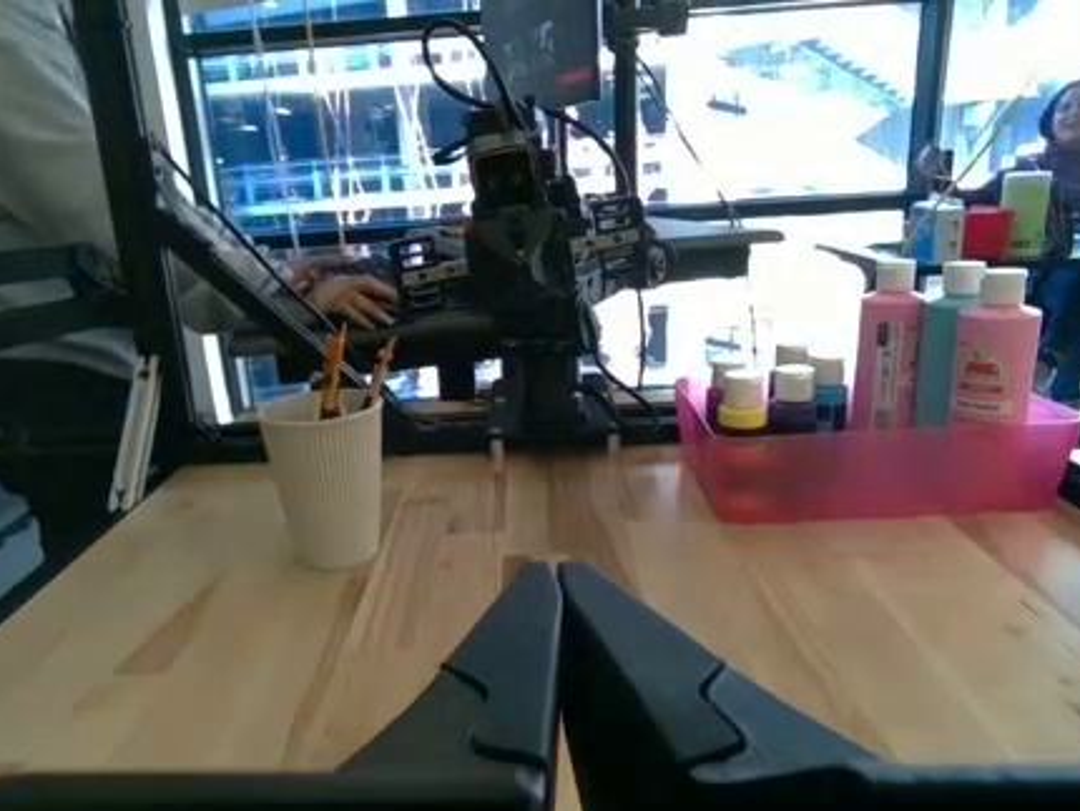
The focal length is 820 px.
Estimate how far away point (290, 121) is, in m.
3.505
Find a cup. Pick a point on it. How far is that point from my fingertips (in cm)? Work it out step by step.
Where the fingertips would meet: at (571, 591), depth ≈ 10.9 cm
Cup: at (320, 450), depth ≈ 51.5 cm
Ahead = object depth − fingertip depth = 51.5 − 10.9 = 40.6 cm
Right of the fingertips ≈ -11.9 cm
Down from the fingertips ≈ -2.0 cm
Total distance = √(ahead² + right² + down²) = √(40.6² + (-11.9)² + (-2.0)²) = 42.4 cm
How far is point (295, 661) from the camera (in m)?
0.449
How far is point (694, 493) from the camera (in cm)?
64.2
